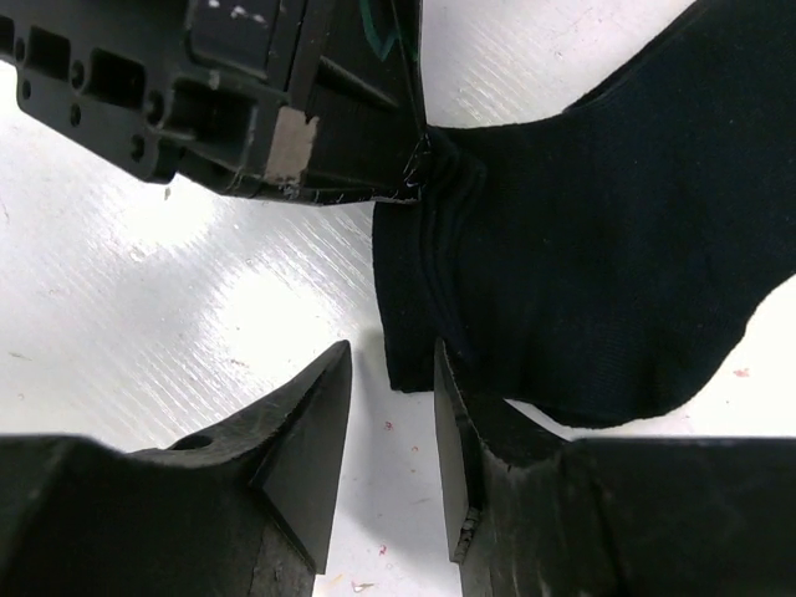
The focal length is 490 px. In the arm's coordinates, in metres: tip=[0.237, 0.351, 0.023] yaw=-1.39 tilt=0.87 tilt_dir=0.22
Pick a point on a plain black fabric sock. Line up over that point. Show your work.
Plain black fabric sock: pixel (592, 251)
Where the gripper would land: (392, 354)
Error right in the image ~ 0.063 m
Error up in the image ~ 0.032 m
Image right, in the arm's axes = (cos(yaw), sin(yaw)) = (cos(-1.39), sin(-1.39)) = (0.180, -0.984)
Image up, in the arm's axes = (-sin(yaw), cos(yaw)) = (0.984, 0.180)
Move = error right * image right + error up * image up = 0.063 * (0.180, -0.984) + 0.032 * (0.984, 0.180) = (0.043, -0.056) m
Target = tip + move = (0.237, 0.351) + (0.043, -0.056) = (0.280, 0.295) m
Distance to move = sqrt(0.043**2 + (-0.056)**2) = 0.071 m
Already lined up (within 0.02 m)? 0.071 >= 0.02, so no
